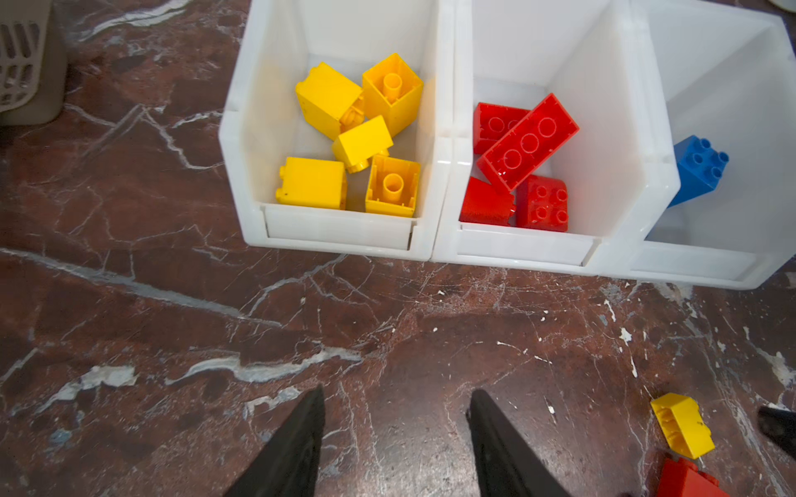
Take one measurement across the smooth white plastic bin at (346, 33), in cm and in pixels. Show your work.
True size ~ 12.0 cm
Opposite edges: (221, 127), (450, 130)
Size in pixels = sqrt((450 - 221)**2 + (130 - 127)**2) = 229 px
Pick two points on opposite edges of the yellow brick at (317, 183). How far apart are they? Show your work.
True size ~ 4.2 cm
Opposite edges: (282, 180), (346, 186)
Size in pixels = sqrt((346 - 282)**2 + (186 - 180)**2) = 64 px
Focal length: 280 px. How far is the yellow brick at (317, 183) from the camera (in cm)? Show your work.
Depth = focal length * true size / size in pixels = 280 * 4.2 / 64 = 18.4 cm
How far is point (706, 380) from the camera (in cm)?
21.6
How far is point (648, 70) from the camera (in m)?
0.177
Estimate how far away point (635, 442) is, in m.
0.200
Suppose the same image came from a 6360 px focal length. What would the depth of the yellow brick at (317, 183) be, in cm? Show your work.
Depth = focal length * true size / size in pixels = 6360 * 4.2 / 64 = 417.4 cm
